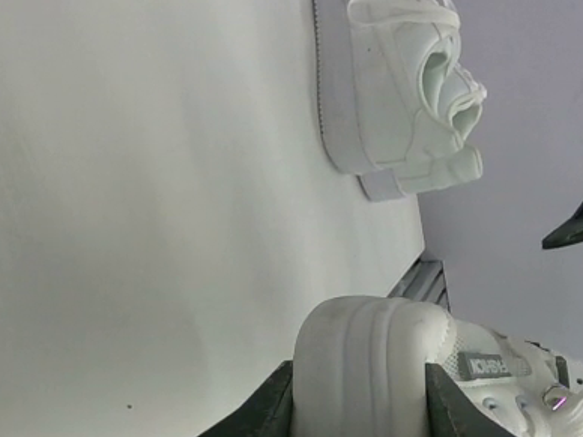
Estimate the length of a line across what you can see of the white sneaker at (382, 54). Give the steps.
Physical size ≈ 12.5 cm
Endpoints: (318, 58), (459, 50)
Size in pixels = sqrt((459 - 318)^2 + (58 - 50)^2) = 141 px
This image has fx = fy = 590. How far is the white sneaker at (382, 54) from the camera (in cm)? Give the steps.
Depth = focal length * physical size / size in pixels = 590 * 12.5 / 141 = 52.3 cm
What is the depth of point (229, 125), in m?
0.368
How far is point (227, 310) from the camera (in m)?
0.356
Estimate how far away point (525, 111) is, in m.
0.755
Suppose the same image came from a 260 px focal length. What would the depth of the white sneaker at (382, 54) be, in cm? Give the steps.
Depth = focal length * physical size / size in pixels = 260 * 12.5 / 141 = 23.0 cm
